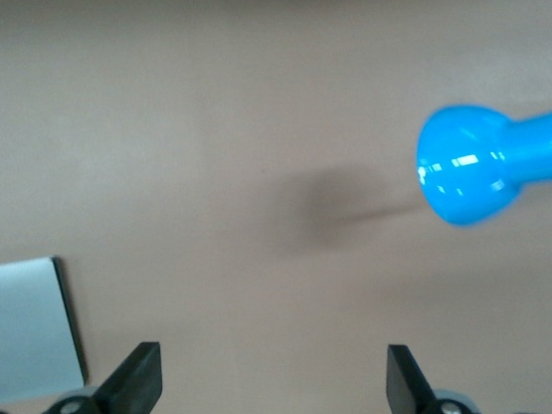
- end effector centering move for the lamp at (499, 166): Right by 17.3 cm, up by 7.9 cm.
